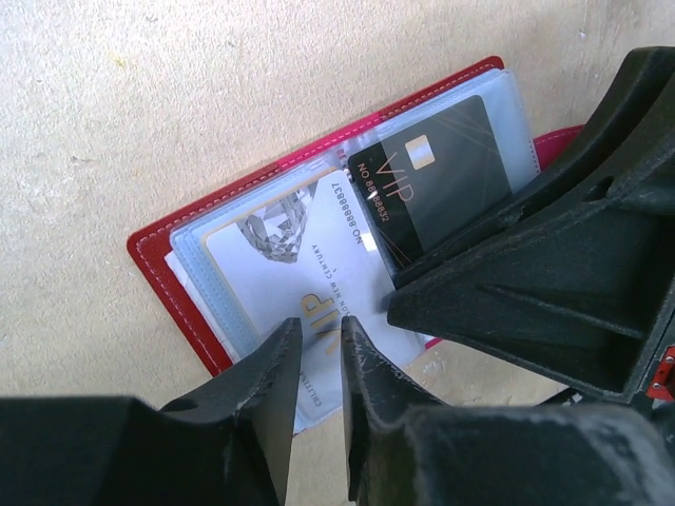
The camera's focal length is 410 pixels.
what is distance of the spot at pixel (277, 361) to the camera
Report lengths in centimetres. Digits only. 9.8
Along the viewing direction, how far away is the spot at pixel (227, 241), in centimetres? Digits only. 13.8
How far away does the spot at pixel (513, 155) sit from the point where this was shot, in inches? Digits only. 6.4
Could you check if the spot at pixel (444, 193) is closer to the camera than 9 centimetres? no
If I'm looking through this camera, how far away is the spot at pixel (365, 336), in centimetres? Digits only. 12.1
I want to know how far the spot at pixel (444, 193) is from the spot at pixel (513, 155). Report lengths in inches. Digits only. 1.3
